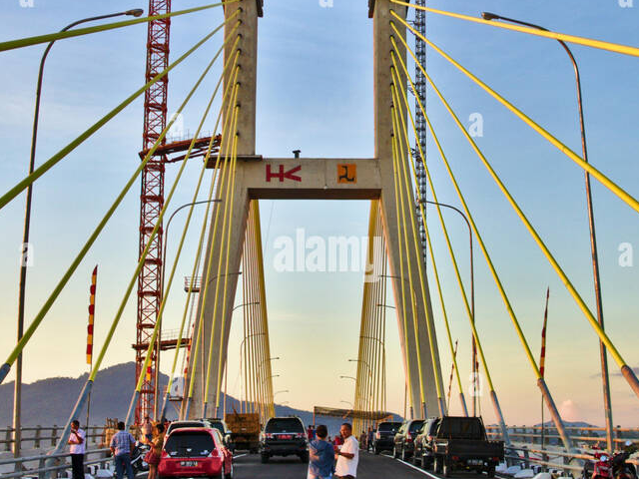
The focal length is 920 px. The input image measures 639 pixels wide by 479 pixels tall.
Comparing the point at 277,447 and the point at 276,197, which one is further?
the point at 276,197

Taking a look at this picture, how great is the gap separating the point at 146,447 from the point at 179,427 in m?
5.52

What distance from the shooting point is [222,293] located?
41187 mm

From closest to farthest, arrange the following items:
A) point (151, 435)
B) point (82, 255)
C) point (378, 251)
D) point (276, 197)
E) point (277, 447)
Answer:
point (82, 255)
point (151, 435)
point (277, 447)
point (276, 197)
point (378, 251)

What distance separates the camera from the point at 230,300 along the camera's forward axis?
42.2 metres

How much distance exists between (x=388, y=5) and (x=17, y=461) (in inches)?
1142

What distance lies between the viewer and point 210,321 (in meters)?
40.8

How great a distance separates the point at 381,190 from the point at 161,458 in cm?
2087

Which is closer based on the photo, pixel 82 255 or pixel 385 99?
pixel 82 255

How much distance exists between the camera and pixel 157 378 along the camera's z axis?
78.4 meters

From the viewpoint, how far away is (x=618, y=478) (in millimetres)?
18020

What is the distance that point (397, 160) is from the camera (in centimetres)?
4207

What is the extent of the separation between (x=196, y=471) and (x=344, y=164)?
21857 millimetres

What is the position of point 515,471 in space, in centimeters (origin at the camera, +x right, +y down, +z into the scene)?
(613, 725, 2814)

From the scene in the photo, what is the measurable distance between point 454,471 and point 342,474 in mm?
16416

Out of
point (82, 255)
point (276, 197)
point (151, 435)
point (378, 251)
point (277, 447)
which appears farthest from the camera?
point (378, 251)

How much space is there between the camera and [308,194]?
44670mm

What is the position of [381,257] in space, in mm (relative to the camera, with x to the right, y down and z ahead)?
(3756, 1131, 55116)

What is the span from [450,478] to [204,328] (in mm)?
16208

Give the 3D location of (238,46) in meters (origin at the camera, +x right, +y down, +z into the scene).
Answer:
(-3.60, -8.52, 41.28)

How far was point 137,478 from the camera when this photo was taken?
2661cm

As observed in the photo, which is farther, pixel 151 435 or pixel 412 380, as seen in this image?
pixel 412 380

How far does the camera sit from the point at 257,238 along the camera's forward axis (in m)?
56.7
